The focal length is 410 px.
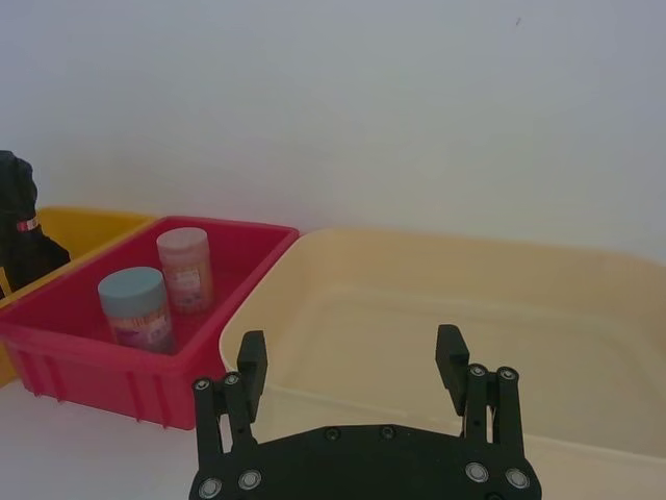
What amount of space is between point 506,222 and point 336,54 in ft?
0.774

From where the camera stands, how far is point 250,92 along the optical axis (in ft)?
1.413

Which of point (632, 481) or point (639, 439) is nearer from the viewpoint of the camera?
point (632, 481)

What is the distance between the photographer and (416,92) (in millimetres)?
385

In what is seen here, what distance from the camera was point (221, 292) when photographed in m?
0.465

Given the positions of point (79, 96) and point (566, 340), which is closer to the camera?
point (566, 340)

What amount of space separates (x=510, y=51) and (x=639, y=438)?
0.319 metres

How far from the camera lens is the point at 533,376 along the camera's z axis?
1.148 feet

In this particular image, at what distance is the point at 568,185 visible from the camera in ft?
1.255

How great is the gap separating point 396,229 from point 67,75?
0.424m

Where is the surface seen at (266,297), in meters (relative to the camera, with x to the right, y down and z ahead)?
(-0.057, 0.040, 0.346)

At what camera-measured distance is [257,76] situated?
42.2cm

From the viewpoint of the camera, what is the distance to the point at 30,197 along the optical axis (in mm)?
421

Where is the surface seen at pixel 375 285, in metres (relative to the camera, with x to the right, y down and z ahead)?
(0.045, 0.040, 0.459)

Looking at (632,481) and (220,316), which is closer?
(632,481)

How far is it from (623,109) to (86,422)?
1.645ft

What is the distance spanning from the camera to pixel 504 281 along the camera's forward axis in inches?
16.93

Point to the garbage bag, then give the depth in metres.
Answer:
[20,208], 0.414 metres
